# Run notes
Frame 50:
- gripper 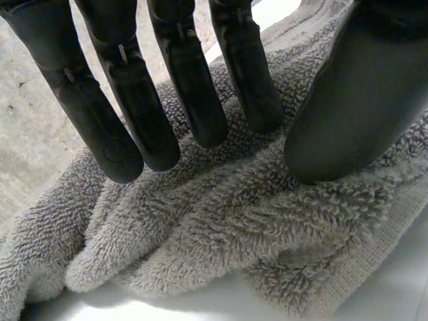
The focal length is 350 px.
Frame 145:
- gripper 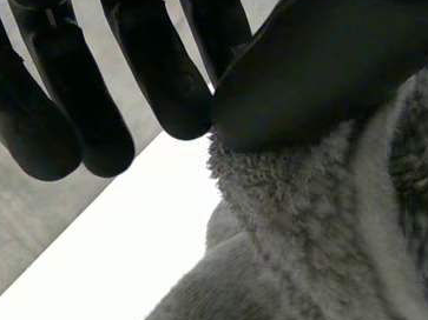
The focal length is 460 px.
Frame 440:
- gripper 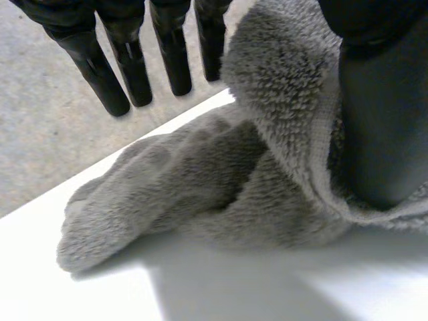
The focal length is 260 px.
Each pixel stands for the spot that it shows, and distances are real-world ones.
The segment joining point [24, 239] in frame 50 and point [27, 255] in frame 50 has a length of 1.0 centimetres.
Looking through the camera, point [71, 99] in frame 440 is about 57.0 centimetres away.
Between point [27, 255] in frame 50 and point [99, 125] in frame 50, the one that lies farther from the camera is point [27, 255] in frame 50.
